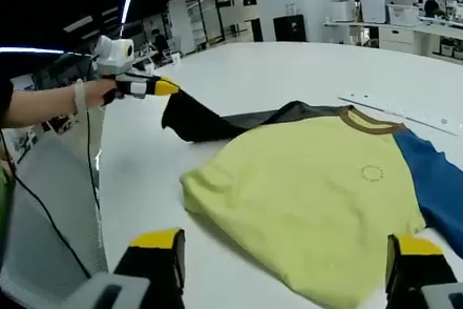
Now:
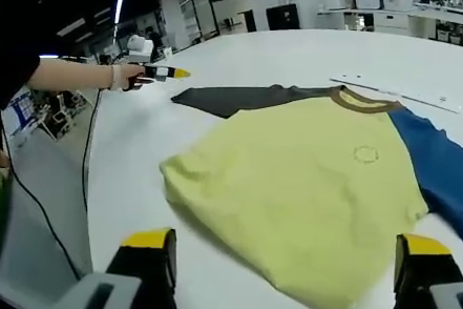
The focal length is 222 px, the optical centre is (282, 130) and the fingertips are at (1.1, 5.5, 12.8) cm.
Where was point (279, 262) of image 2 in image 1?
[295, 268]
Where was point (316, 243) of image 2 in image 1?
[328, 251]
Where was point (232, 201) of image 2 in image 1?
[250, 212]
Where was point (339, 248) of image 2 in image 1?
[348, 257]
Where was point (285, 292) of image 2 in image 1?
[300, 294]
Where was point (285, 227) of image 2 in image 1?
[300, 237]
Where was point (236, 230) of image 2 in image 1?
[254, 238]
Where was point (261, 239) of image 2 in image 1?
[279, 246]
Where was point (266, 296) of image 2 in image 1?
[280, 297]
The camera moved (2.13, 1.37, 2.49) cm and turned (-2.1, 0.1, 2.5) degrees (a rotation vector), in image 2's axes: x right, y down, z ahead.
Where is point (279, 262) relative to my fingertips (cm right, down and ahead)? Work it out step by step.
In image 1: (295, 268)
Lens distortion: too large to triangulate
Estimated depth ~ 16.9 cm
Right of the camera ~ -0.2 cm
Down from the camera ~ 11.5 cm
Offset = (right, down, depth) - fingertips = (-0.2, 11.5, 16.9) - (1.1, 5.5, 12.8) = (-1.3, 6.0, 4.1) cm
If I closed now, would that point be between the fingertips? no
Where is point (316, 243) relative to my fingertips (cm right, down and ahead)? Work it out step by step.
In image 1: (328, 251)
Lens distortion: too large to triangulate
Estimated depth ~ 17.9 cm
Right of the camera ~ 3.1 cm
Down from the camera ~ 10.1 cm
Offset = (right, down, depth) - fingertips = (3.1, 10.1, 17.9) - (1.1, 5.5, 12.8) = (2.0, 4.6, 5.1) cm
If I closed now, would that point be between the fingertips? no
